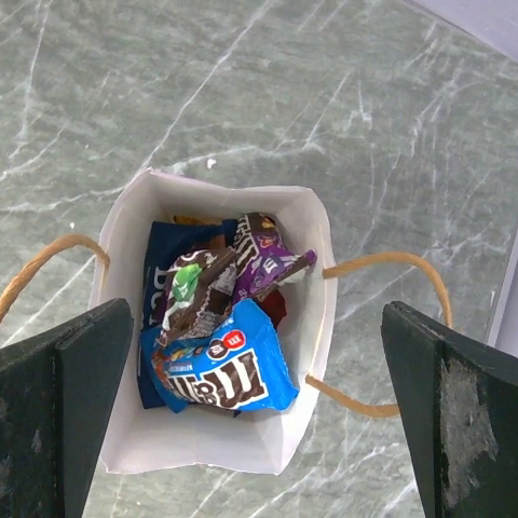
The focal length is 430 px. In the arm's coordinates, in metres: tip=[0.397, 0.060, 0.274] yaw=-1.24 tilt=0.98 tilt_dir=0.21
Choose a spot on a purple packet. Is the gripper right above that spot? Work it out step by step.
Purple packet: pixel (268, 264)
Spot straight below the gripper: (238, 299)
Offset right in the image ≈ 0.016 m
Offset up in the image ≈ 0.020 m
Image right, in the arm's axes = (cos(yaw), sin(yaw)) = (cos(-1.24), sin(-1.24)) = (0.325, -0.946)
Image up, in the arm's axes = (-sin(yaw), cos(yaw)) = (0.946, 0.325)
Move = offset right × image right + offset up × image up = 0.016 × (0.325, -0.946) + 0.020 × (0.946, 0.325) = (0.024, -0.009) m
Target = tip + move = (0.397, 0.060) + (0.024, -0.009) = (0.421, 0.051) m
Distance to move = √(0.024² + (-0.009)²) = 0.026 m
Lined up (within 0.02 m)? 0.026 ≥ 0.02, so no
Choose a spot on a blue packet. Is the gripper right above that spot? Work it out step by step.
Blue packet: pixel (234, 369)
Spot straight below the gripper: (238, 299)
Offset right in the image ≈ -0.001 m
Offset up in the image ≈ -0.039 m
Image right, in the arm's axes = (cos(yaw), sin(yaw)) = (cos(-1.24), sin(-1.24)) = (0.325, -0.946)
Image up, in the arm's axes = (-sin(yaw), cos(yaw)) = (0.946, 0.325)
Move = offset right × image right + offset up × image up = -0.001 × (0.325, -0.946) + (-0.039) × (0.946, 0.325) = (-0.037, -0.012) m
Target = tip + move = (0.397, 0.060) + (-0.037, -0.012) = (0.360, 0.048) m
Distance to move = √((-0.037)² + (-0.012)²) = 0.039 m
Lined up (within 0.02 m)? 0.039 ≥ 0.02, so no
